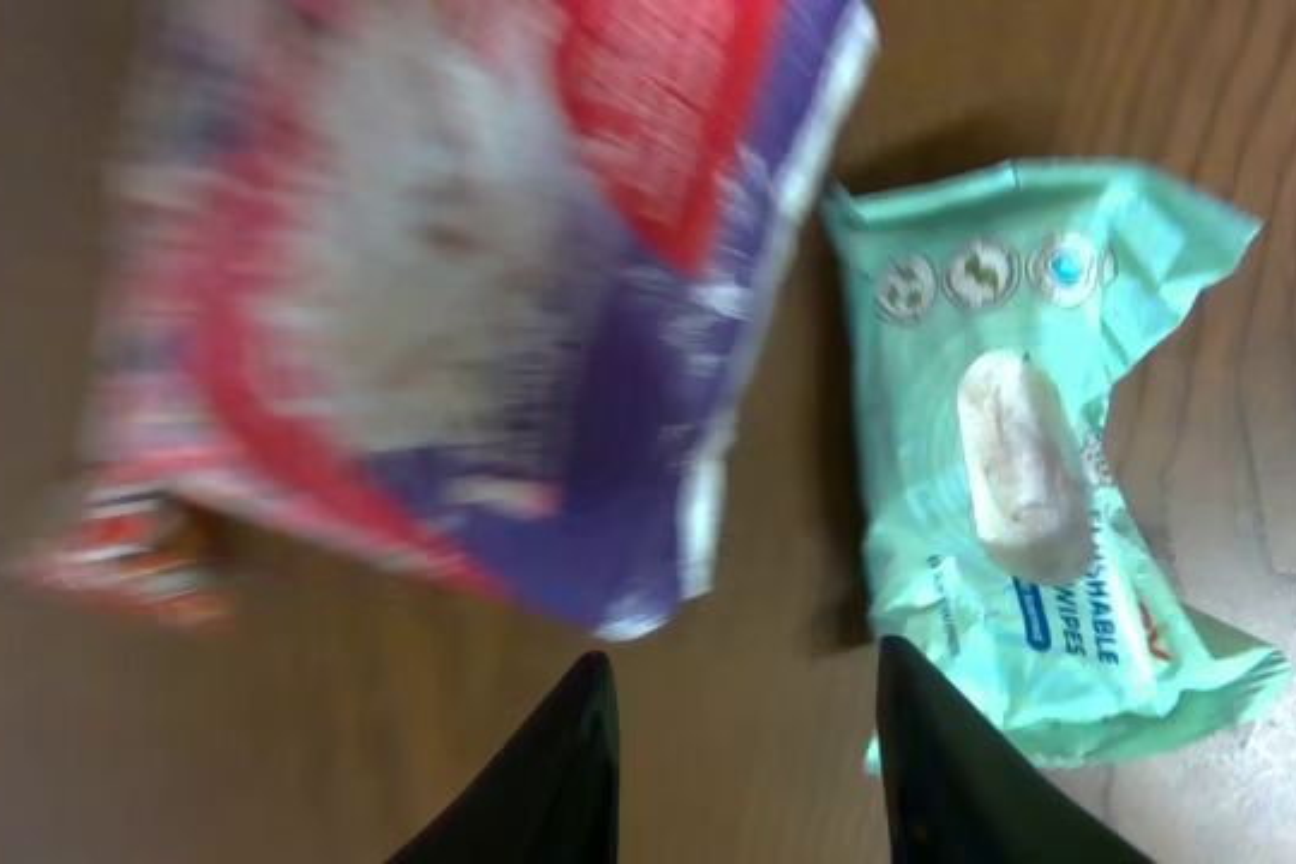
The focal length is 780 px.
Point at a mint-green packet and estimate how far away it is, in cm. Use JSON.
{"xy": [1030, 267], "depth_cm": 13.6}
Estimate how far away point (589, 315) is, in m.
0.133
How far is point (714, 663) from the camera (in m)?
0.195
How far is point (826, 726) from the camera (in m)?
0.192
